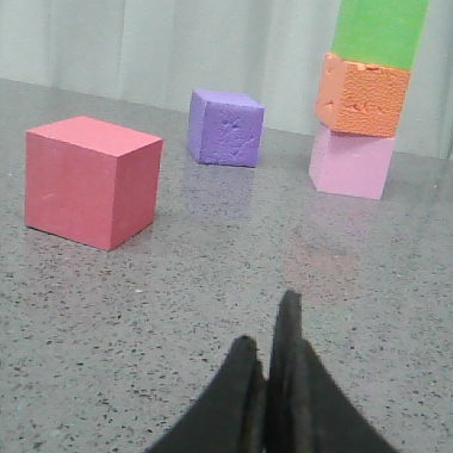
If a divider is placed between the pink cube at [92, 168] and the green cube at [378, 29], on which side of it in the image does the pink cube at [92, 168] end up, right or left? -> Left
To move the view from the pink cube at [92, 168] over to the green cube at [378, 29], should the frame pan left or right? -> Right
